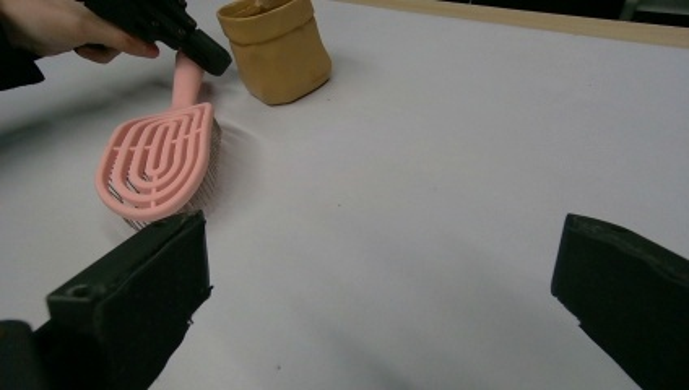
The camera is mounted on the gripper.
How much distance lies between the spot at (371, 275) and the pink brush at pixel (158, 163), point to point? In centimeters, please. About 15.6 centimeters.
Give the depth of the pink brush at pixel (158, 163) relative to the camera. In centimeters, please. About 22.9 centimeters.
Hey, which is nearer the camera, the spot at (572, 23) or the spot at (371, 275)? The spot at (371, 275).
nearer the camera? the spot at (493, 255) or the spot at (47, 223) The spot at (493, 255).
Distance of the spot at (75, 229) from the lens? In centimeters, please. About 24.6 centimeters.
distance the spot at (47, 223) and the spot at (644, 78)
In centimeters, please. About 45.3 centimeters.
From the camera's point of view, is the spot at (644, 78) or the spot at (488, 190) farther away? The spot at (644, 78).
